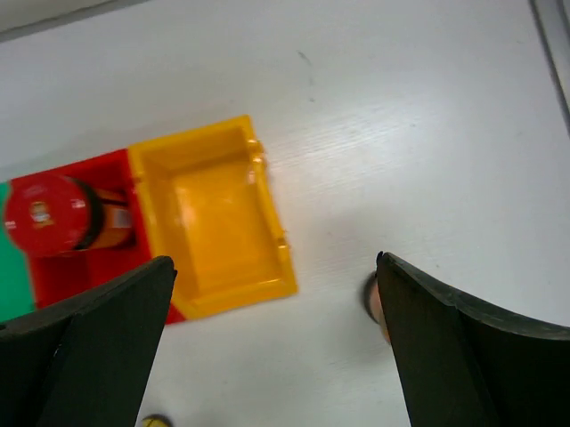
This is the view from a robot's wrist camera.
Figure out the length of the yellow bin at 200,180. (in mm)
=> 178 millimetres.
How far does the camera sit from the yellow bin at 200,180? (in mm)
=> 399 millimetres.
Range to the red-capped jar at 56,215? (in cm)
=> 26.9 centimetres.
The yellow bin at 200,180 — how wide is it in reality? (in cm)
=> 11.7 centimetres.
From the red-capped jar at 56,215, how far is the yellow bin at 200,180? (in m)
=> 0.158 metres.
